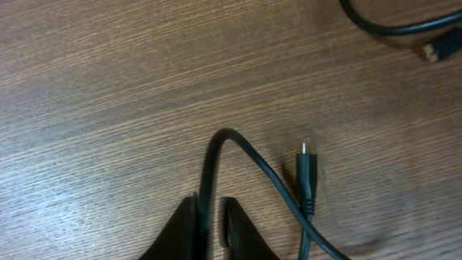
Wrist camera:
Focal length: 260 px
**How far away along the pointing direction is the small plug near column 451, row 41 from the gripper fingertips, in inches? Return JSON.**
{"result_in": 4.5}

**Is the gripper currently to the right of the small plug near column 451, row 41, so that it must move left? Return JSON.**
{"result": false}

